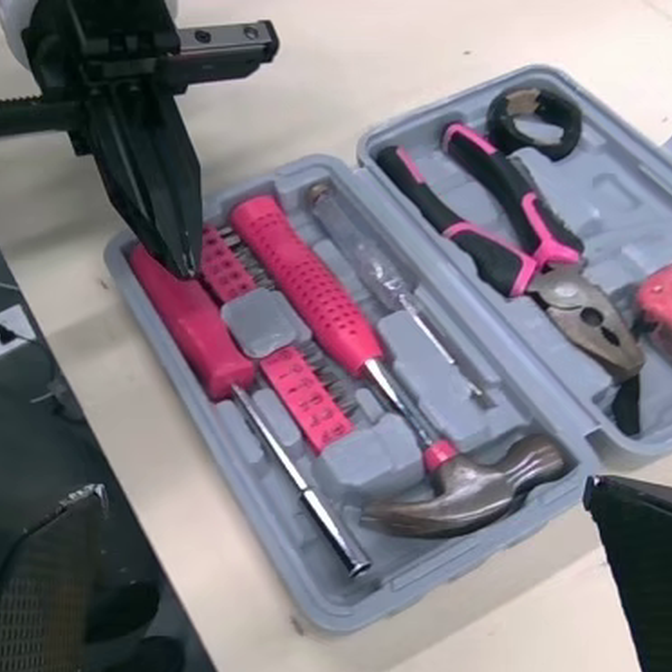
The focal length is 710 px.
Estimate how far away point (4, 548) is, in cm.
7.6
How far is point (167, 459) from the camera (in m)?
0.285
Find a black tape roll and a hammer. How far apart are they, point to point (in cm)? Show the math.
Black tape roll: at (541, 103), depth ≈ 36.5 cm
Hammer: at (477, 495), depth ≈ 25.4 cm
Offset in the image plane ≈ 20.3 cm
Depth offset = 36.5 − 25.4 = 11.1 cm
Total distance = √(offset in the image plane² + depth offset²) = √(20.3² + 11.1²) = 23.1 cm
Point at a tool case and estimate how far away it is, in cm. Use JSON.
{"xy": [645, 206], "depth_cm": 33.0}
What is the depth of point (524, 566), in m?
0.263
